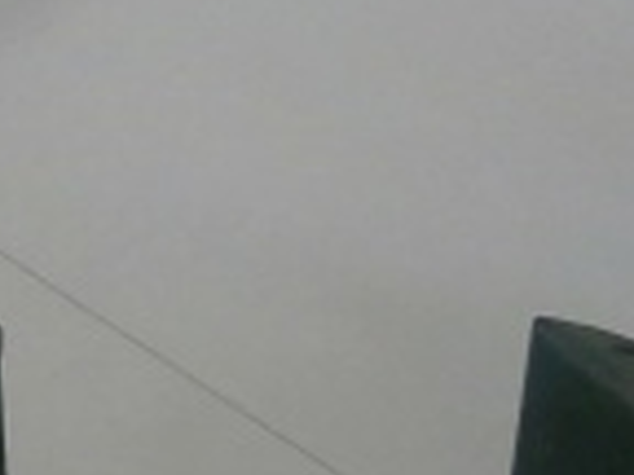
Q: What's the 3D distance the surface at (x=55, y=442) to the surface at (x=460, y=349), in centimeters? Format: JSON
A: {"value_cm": 8.9}
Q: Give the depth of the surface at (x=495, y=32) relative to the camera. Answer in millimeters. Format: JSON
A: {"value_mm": 295}
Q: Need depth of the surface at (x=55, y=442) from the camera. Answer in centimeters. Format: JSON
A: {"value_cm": 19.6}
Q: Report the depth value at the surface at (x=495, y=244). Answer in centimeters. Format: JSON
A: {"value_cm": 23.4}
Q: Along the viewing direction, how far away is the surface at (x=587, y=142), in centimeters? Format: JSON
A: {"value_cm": 25.9}
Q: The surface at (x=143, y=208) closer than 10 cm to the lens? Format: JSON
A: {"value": false}
